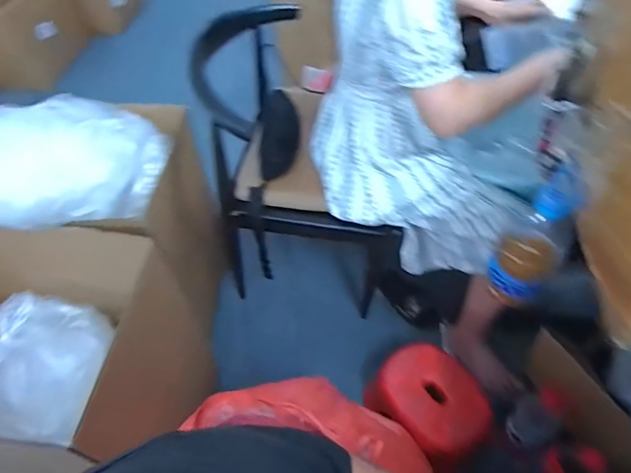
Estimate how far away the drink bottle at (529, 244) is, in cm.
70.1
